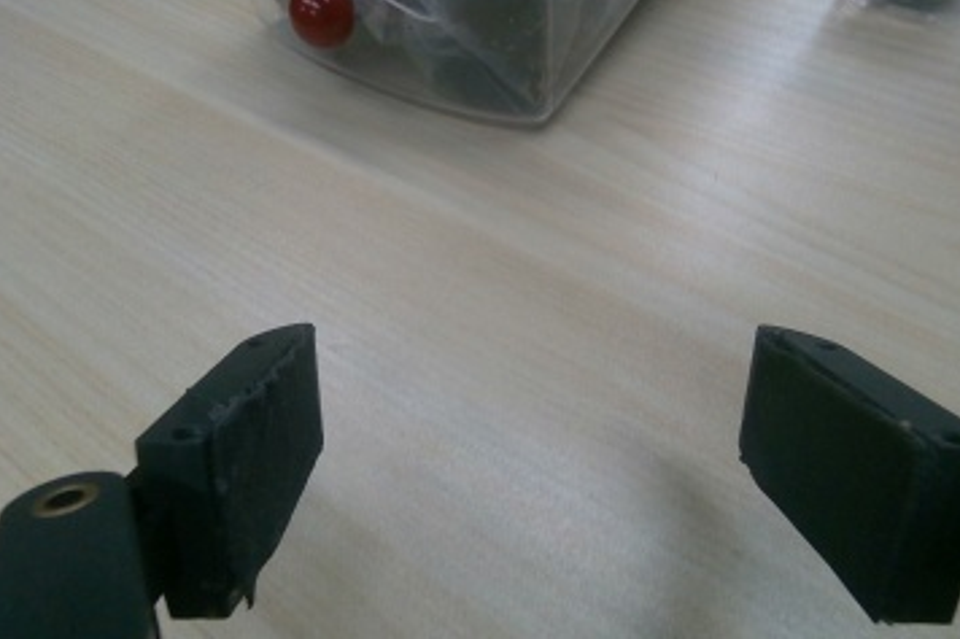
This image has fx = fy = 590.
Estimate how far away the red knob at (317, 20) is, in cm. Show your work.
Physical span ≈ 1.6 cm
Edge pixels: (292, 20), (351, 20)
Span in the image = 351 − 292 = 59 px
Depth = focal length × physical span / span in the image = 590 × 1.6 / 59 = 16.0 cm
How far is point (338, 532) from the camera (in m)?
0.113
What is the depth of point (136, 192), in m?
0.166
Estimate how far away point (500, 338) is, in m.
0.137
